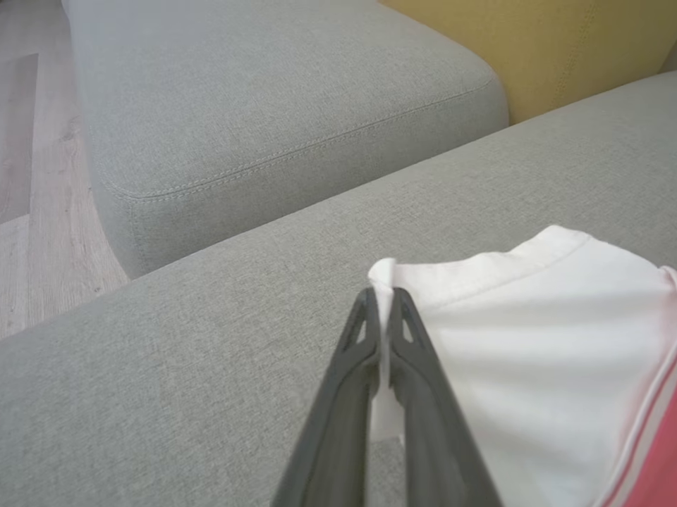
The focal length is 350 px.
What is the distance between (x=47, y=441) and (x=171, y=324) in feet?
0.25

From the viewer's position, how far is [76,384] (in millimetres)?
197

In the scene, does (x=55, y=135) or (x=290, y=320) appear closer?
(x=290, y=320)

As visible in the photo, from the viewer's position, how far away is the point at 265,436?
0.16m

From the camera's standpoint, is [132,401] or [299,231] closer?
[132,401]

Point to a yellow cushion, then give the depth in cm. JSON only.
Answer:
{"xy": [537, 48], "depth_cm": 47.1}

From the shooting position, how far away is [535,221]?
0.22 m

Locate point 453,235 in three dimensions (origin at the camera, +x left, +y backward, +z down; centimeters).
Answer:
(-7.7, -22.7, -1.2)

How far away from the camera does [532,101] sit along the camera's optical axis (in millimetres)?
515

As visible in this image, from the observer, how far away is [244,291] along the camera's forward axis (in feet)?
0.74

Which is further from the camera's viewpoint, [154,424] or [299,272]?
[299,272]

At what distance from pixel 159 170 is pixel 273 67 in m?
0.20

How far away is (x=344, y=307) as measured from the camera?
7.87 inches

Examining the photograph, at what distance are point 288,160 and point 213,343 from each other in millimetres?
243

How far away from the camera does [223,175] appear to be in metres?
0.37

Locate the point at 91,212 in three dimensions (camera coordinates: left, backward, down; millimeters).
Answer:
(580, -881, -97)

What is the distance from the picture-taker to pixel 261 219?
390 millimetres

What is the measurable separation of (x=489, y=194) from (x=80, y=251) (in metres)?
0.87
